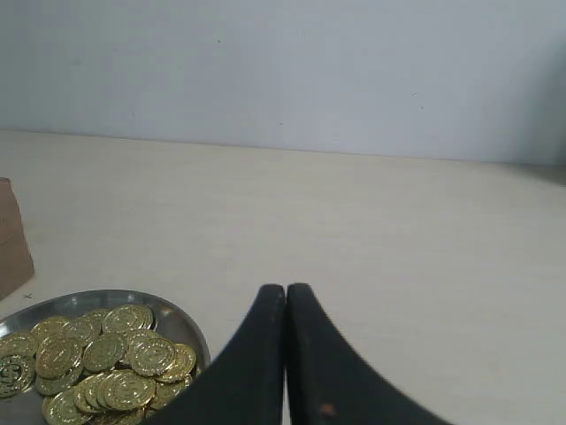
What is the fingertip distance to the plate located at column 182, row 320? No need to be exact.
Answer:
Right now, the plate located at column 182, row 320 is 11 inches from the gripper tips.
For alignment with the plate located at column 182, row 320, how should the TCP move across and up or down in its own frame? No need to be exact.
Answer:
In the end effector's frame, pointing the fingers straight at the plate located at column 182, row 320 calls for a shift of 3 inches left and 6 inches down.
